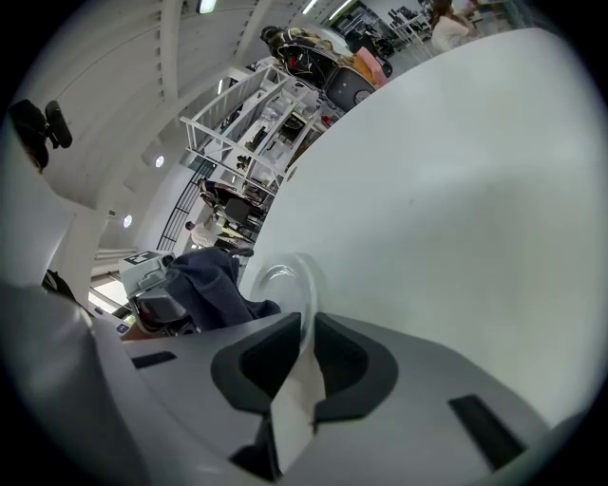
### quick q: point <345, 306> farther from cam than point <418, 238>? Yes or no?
Yes.

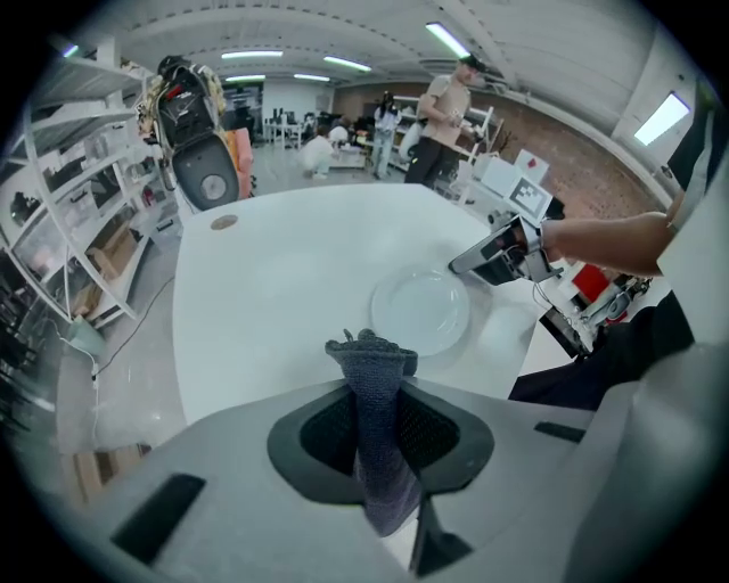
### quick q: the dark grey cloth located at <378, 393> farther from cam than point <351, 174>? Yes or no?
No.

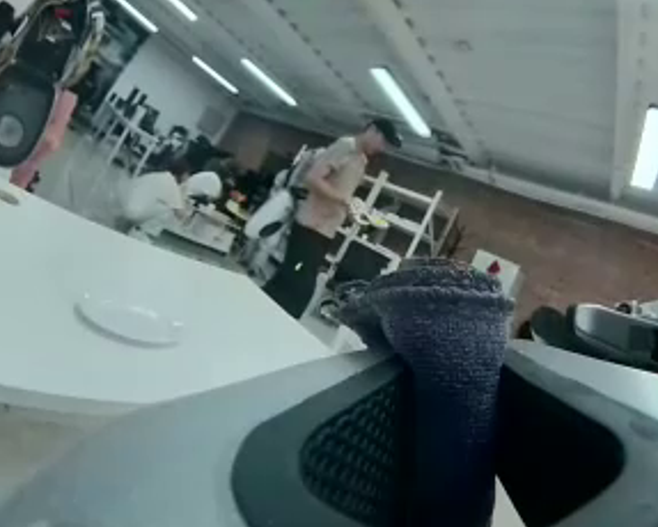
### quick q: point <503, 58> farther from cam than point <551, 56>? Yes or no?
Yes.

